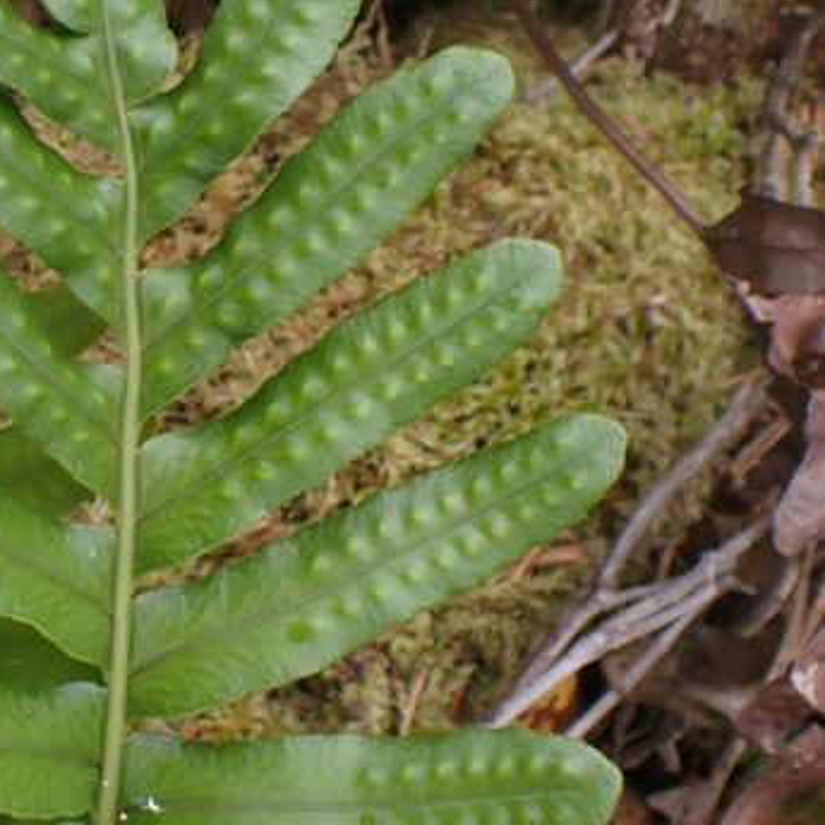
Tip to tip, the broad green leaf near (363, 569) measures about 6.1 cm.
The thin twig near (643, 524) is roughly 0.3 cm across.
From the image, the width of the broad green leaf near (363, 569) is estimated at 1.3 cm.
